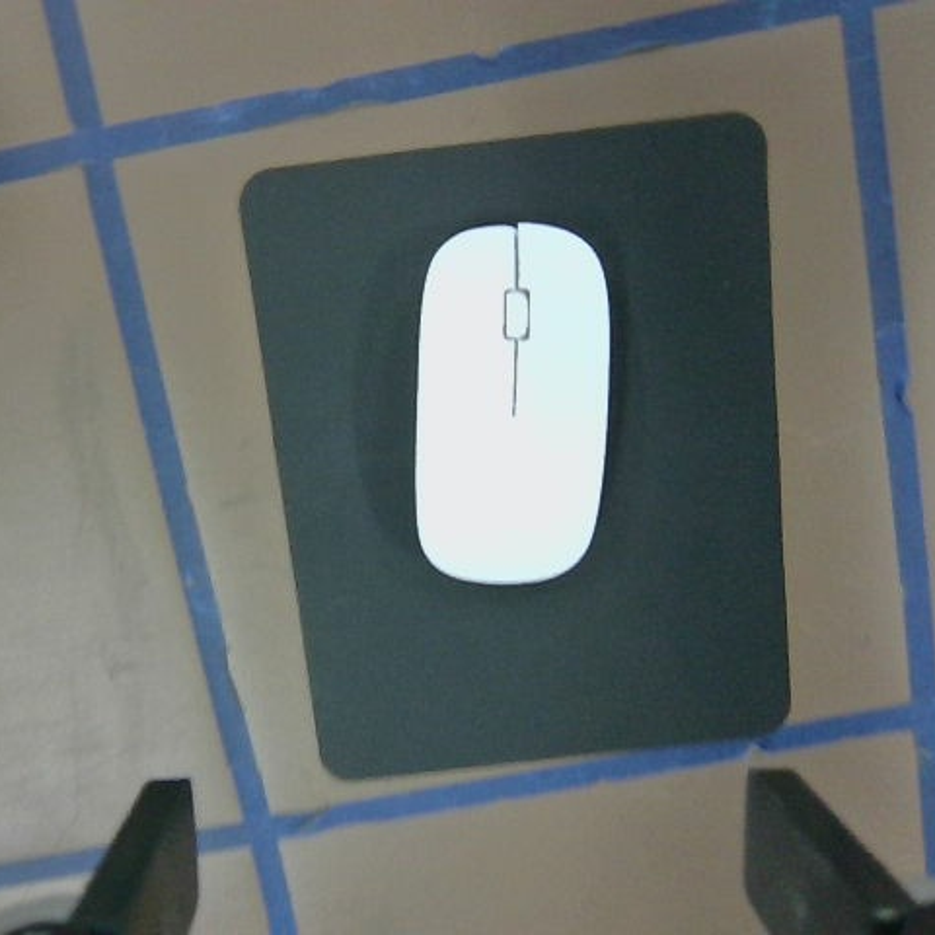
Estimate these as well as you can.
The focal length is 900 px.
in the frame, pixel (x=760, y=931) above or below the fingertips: below
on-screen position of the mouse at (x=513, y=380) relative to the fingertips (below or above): above
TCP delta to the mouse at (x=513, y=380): 27 millimetres right, 74 millimetres up, 158 millimetres forward
